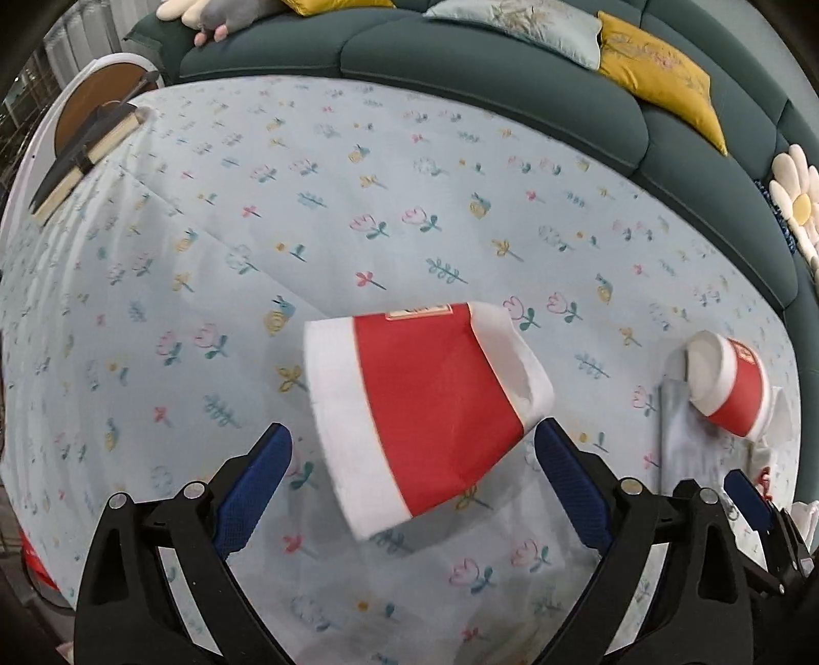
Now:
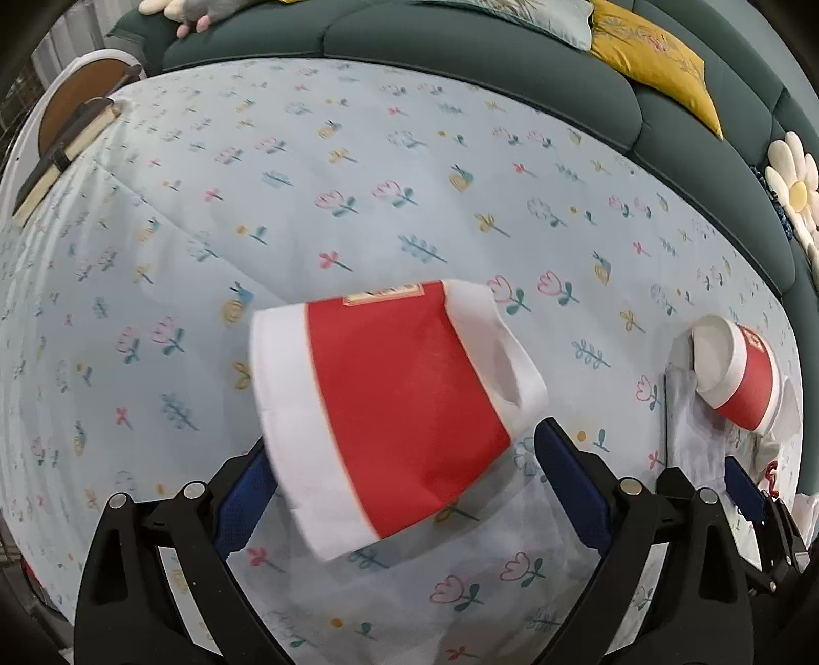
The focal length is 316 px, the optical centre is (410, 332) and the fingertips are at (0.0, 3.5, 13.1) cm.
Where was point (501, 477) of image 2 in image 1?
[512, 470]
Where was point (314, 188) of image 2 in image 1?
[348, 211]
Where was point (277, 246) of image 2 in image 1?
[315, 264]
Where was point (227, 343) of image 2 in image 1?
[270, 350]
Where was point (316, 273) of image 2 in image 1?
[353, 291]
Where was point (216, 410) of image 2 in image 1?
[259, 410]
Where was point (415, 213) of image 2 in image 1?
[440, 238]
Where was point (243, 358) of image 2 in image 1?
[287, 364]
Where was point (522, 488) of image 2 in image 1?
[530, 482]
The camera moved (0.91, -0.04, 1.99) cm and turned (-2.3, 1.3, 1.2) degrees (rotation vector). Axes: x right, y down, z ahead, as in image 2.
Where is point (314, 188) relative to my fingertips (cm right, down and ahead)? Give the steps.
Match in image 1: (348, 211)
Lens distortion: too large to triangulate
Depth ≈ 15.4 cm
Right of the camera ≈ -5.3 cm
Down from the camera ≈ -7.9 cm
From the fingertips = (right, down, depth) - fingertips = (-5.3, -7.9, 15.4) - (0.0, 3.5, 13.1) = (-5.3, -11.4, 2.3) cm
If I closed now, would that point be between the fingertips? no
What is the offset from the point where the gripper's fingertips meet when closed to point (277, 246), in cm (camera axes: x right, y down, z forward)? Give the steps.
Match in image 1: (315, 264)
Lens distortion: too large to triangulate
Depth ≈ 14.0 cm
Right of the camera ≈ -6.5 cm
Down from the camera ≈ -4.2 cm
From the fingertips = (right, down, depth) - fingertips = (-6.5, -4.2, 14.0) - (0.0, 3.5, 13.1) = (-6.5, -7.7, 0.9) cm
If I closed now, would that point be between the fingertips? no
